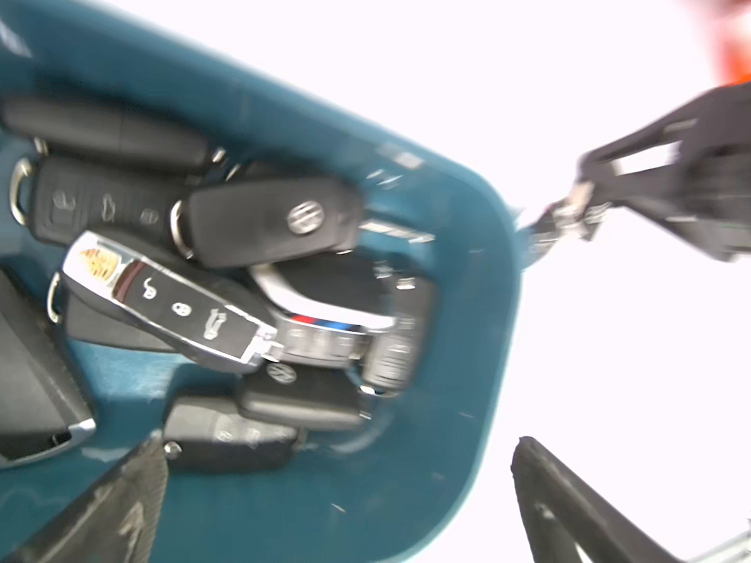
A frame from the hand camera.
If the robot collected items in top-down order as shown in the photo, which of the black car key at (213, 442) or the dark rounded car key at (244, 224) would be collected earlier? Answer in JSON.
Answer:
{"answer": "the dark rounded car key"}
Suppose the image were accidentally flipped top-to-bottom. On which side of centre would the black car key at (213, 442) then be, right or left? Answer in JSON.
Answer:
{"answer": "left"}
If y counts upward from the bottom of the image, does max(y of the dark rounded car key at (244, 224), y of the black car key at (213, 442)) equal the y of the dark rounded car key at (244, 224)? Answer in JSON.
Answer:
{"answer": "yes"}
